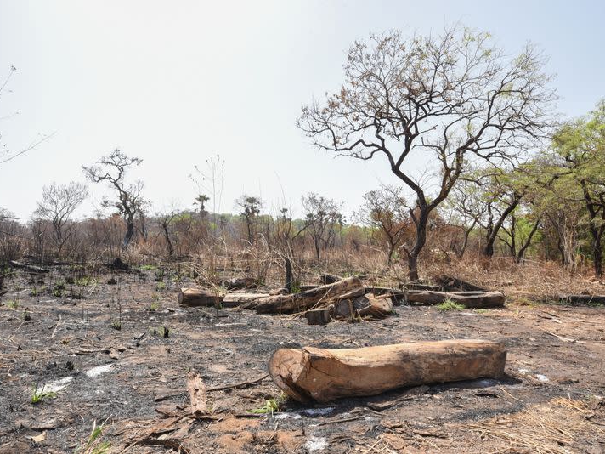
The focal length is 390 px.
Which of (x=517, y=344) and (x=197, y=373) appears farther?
(x=517, y=344)

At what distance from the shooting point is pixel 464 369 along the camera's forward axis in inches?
121

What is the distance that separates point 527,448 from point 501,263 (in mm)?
14167

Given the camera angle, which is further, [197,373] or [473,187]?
[473,187]

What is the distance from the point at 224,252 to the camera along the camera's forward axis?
7.86 meters

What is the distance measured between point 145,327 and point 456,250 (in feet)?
66.7

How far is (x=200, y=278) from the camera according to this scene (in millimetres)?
7991

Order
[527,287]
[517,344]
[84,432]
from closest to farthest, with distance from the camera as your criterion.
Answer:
[84,432]
[517,344]
[527,287]

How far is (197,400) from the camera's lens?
2.72 m

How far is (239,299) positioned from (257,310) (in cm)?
54

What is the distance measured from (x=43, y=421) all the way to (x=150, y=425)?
2.29ft

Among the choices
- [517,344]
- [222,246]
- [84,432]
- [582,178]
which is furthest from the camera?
[582,178]

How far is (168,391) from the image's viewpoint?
2.95 meters

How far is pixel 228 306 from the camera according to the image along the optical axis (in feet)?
23.4

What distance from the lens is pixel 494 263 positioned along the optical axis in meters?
14.1

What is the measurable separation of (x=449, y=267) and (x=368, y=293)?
240 inches

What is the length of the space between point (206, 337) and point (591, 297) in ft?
26.4

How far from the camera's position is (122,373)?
11.0 ft

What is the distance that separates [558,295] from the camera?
8.61 metres

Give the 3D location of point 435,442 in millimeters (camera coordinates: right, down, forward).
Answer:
(713, 1160, 2127)

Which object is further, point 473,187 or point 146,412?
point 473,187

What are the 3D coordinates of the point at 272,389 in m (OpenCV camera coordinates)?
(-0.23, 1.26, 3.00)

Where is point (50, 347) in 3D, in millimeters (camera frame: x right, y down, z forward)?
(-2644, 1263, 3987)
